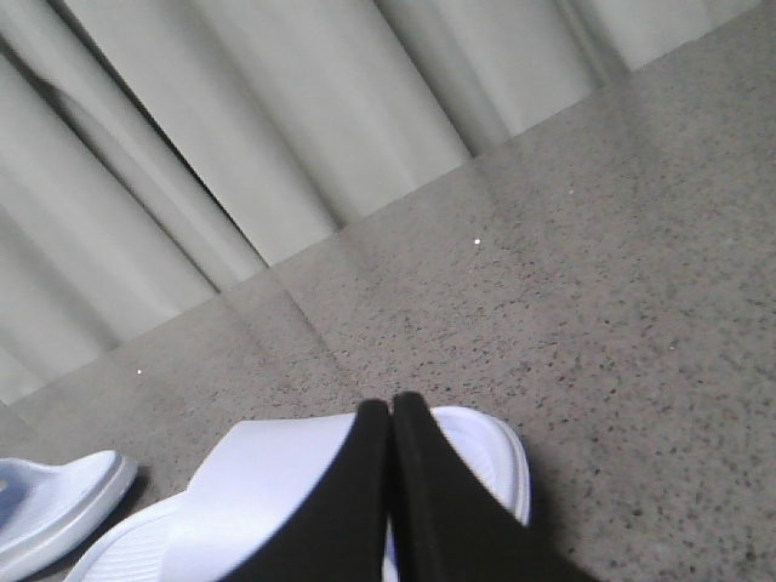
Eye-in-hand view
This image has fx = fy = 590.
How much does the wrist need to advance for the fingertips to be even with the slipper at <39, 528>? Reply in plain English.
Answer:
I'd say 7.3 inches.
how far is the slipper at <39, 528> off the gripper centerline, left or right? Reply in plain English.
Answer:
Probably 8.2 inches to the left.
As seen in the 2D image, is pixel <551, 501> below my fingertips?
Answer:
Yes.
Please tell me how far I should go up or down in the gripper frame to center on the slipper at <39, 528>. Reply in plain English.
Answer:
That's 7.6 inches down, gripper frame.
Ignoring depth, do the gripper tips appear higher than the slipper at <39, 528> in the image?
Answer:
Yes.
